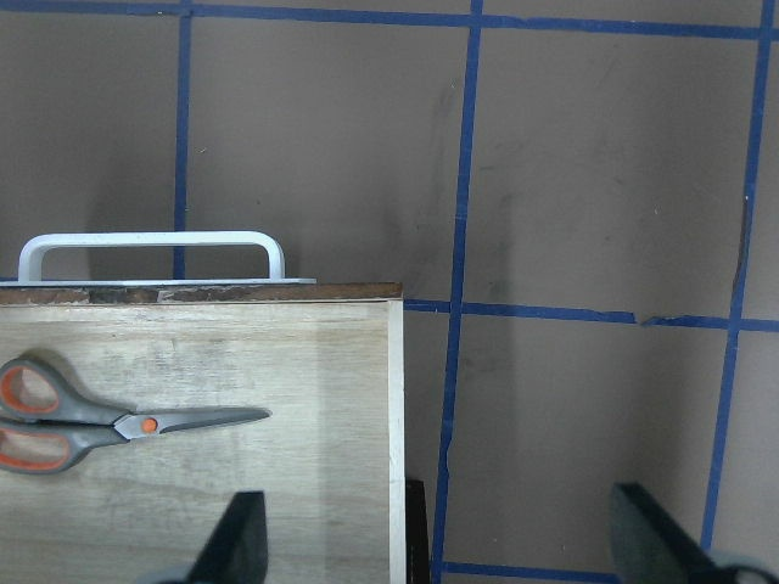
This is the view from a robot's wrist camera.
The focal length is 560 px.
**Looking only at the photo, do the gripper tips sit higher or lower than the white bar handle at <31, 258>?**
Lower.

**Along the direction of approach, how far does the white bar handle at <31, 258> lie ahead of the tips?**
~21 cm.

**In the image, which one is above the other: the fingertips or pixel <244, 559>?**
The fingertips.

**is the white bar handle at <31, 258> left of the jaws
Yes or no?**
Yes.

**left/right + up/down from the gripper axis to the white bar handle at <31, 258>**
Left 24 cm, then up 6 cm.

